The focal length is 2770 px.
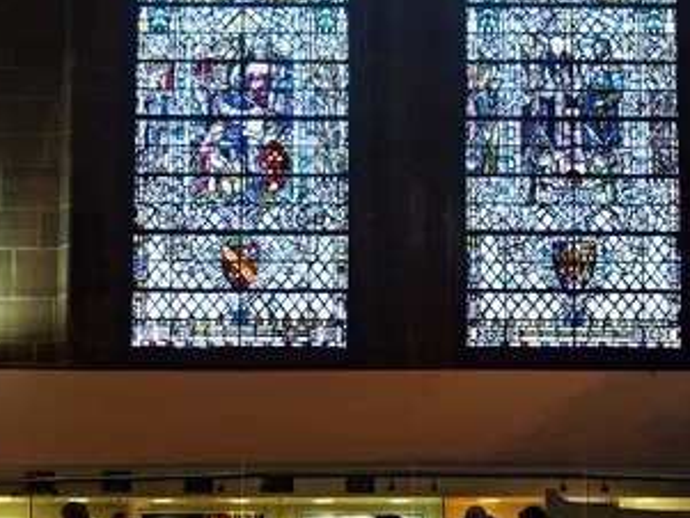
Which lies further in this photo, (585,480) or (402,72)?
(402,72)

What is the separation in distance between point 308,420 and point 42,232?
300cm

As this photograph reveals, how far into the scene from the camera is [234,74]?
2352 cm

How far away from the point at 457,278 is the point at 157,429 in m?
3.00

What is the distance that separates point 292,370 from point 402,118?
7.94 ft

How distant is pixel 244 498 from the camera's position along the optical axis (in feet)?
49.0

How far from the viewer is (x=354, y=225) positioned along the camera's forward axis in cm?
2298

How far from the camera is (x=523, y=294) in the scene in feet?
75.3

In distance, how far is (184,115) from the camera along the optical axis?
23.3 m

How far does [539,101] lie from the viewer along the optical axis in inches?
922

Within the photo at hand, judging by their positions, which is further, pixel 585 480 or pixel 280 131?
pixel 280 131

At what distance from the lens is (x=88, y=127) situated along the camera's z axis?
75.7ft

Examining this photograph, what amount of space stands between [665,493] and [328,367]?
6.03 m

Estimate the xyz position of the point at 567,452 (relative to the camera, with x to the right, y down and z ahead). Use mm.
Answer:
(1726, 1503, 21482)

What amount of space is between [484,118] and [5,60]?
13.2ft

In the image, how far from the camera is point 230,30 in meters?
23.6

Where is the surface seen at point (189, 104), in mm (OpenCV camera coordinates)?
(-1313, -1304, 23427)

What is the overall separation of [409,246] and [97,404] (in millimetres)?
3059

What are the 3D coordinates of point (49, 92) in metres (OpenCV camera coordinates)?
(-2.46, -1.38, 23.10)

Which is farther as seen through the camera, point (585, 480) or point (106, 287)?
point (106, 287)

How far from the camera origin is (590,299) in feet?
75.4
